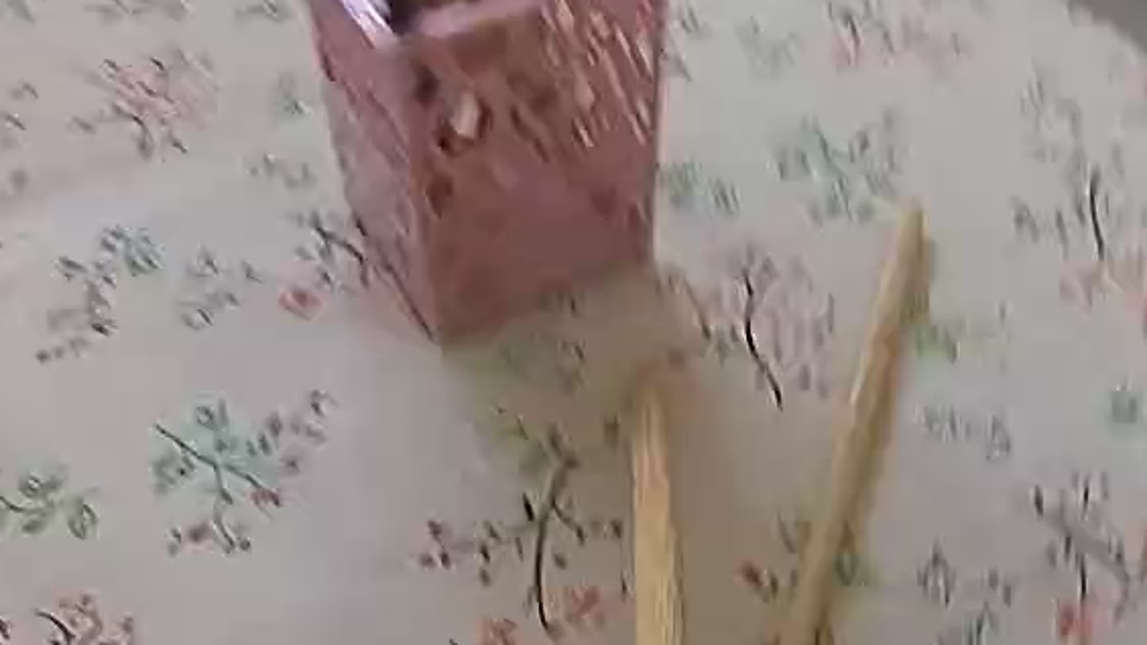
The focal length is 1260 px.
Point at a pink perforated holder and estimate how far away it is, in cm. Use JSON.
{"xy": [493, 135], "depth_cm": 29.3}
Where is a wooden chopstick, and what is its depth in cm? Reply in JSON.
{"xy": [855, 448], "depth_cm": 30.5}
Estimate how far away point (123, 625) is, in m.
0.264
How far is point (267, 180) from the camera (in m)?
0.356
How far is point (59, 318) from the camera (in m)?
0.319
